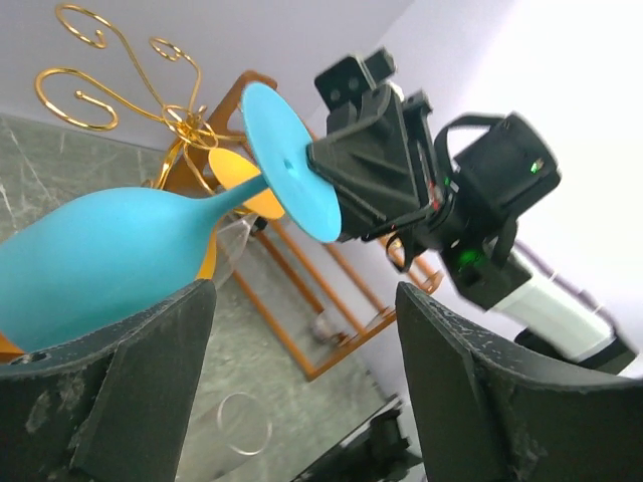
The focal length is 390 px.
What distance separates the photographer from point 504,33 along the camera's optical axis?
821 mm

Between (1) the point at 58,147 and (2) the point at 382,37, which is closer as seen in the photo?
(1) the point at 58,147

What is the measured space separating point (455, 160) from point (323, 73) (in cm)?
12.8

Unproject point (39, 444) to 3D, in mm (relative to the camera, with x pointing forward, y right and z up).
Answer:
(61, -44, -31)

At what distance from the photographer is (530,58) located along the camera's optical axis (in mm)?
796

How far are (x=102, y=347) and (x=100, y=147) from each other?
2.633ft

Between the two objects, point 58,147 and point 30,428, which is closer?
point 30,428

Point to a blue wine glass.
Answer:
(95, 263)

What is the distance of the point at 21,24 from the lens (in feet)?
1.878

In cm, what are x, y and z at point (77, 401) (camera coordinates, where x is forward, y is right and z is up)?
(6.9, -4.3, -2.8)

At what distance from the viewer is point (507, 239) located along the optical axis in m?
0.334

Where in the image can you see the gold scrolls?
[111, 95]

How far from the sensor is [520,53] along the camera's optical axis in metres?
0.805

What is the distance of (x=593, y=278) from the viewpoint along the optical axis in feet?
2.407

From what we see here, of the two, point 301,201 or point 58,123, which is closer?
point 301,201

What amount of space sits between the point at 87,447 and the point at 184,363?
52mm

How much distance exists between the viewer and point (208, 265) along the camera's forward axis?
347mm

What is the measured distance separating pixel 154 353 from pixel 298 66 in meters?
0.919

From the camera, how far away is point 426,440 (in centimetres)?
11.7
